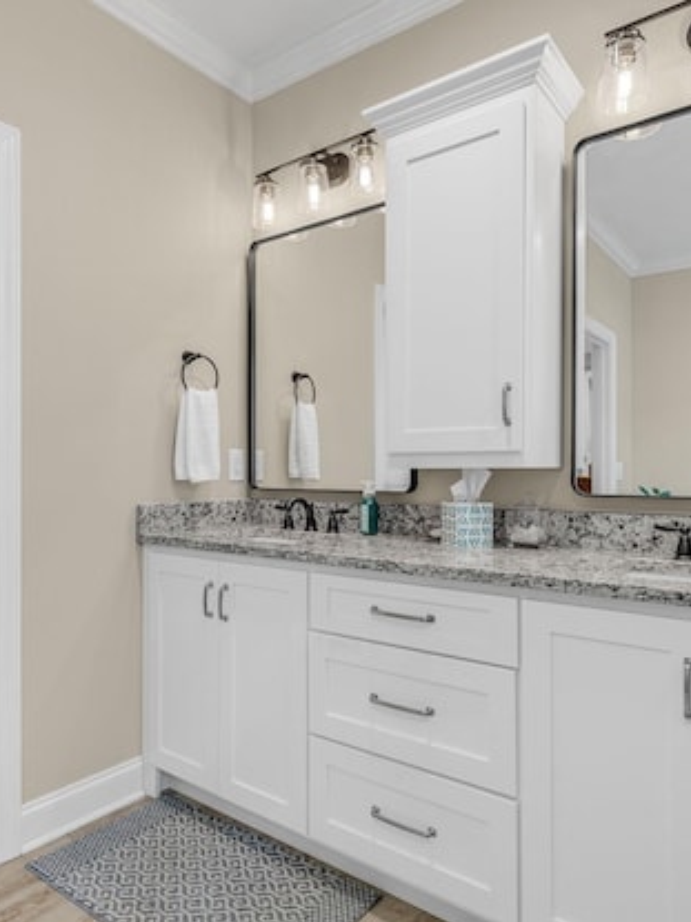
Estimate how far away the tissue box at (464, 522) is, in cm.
202.9
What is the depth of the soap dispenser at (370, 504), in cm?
232.6
